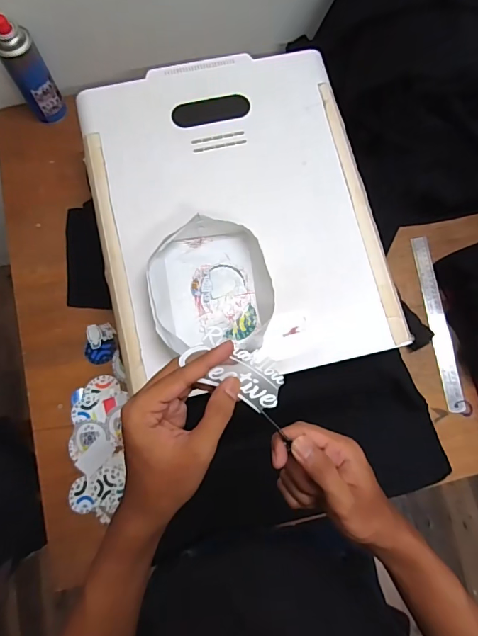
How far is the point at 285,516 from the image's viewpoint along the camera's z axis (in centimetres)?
68.6

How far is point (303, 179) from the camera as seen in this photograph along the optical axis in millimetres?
622

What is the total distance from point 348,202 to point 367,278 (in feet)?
0.395

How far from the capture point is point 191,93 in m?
0.654

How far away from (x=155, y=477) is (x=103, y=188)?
462mm

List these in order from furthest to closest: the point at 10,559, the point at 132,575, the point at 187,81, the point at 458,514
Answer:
the point at 458,514 → the point at 10,559 → the point at 187,81 → the point at 132,575

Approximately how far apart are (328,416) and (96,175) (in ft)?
1.760

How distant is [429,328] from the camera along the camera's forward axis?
748mm

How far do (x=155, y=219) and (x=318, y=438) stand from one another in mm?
400

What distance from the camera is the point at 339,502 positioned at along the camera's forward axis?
0.333 metres

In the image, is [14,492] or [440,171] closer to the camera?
[440,171]

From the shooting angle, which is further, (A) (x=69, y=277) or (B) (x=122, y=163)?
(A) (x=69, y=277)

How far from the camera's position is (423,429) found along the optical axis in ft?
2.232

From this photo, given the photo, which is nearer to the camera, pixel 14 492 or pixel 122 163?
pixel 122 163

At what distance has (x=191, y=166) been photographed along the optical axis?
62.9 cm

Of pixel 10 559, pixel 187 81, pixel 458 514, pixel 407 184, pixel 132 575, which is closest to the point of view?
pixel 132 575

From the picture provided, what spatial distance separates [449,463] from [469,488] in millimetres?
892

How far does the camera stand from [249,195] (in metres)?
0.620

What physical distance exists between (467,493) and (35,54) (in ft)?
5.580

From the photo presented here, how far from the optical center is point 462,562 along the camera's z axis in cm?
137.4

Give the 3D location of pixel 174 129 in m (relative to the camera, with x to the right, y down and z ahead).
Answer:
(-0.099, -0.292, 0.638)

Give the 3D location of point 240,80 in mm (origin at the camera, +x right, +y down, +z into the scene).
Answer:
(2, -379, 657)

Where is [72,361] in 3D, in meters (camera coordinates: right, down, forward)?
(-0.289, 0.076, 0.717)
